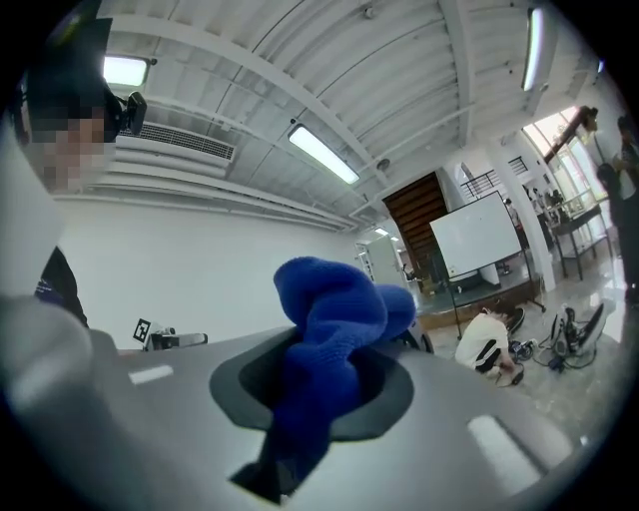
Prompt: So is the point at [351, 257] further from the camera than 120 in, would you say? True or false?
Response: true

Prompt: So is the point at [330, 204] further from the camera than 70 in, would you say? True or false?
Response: true

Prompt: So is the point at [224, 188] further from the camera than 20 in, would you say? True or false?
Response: true

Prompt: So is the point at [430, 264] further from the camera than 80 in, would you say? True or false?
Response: true

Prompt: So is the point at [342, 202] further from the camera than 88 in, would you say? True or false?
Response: true

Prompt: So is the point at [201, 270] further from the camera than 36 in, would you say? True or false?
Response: true

